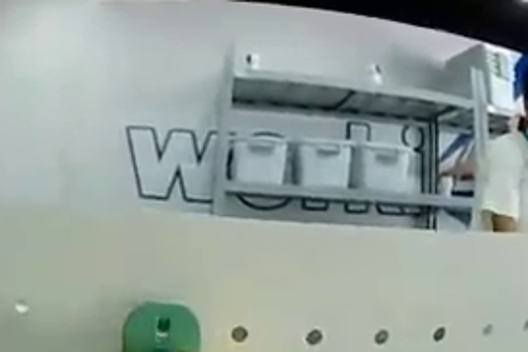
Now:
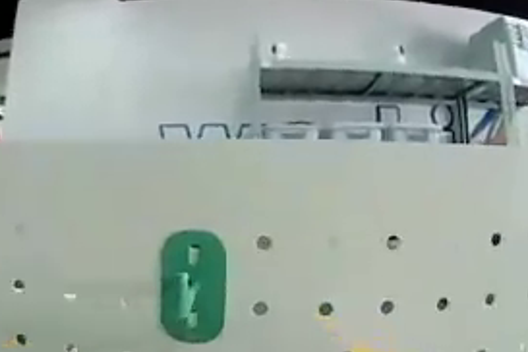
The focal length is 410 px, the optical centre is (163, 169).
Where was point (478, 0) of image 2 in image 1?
[459, 26]
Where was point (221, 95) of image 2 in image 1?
[191, 101]
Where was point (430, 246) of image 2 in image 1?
[420, 340]
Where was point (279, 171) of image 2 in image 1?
[266, 257]
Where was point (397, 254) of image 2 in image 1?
[385, 349]
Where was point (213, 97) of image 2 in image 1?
[183, 103]
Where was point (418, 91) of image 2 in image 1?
[390, 112]
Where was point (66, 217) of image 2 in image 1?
[18, 286]
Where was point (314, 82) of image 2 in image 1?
[286, 95]
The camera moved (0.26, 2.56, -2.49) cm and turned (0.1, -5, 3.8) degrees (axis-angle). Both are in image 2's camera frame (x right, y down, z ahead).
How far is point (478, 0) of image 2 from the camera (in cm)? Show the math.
Same point in image 1: (459, 26)
Lens distortion: too large to triangulate
Depth by eye ~ 229.1 cm
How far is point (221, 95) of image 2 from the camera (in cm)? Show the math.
Same point in image 1: (191, 101)
Lens distortion: small
Without the rotation = (191, 101) rotated by (-0.1, 5, -3.8) degrees = (223, 98)
Parallax in y = 98 - 95 = 3 px, too small to triangulate
Depth by eye ~ 261.4 cm
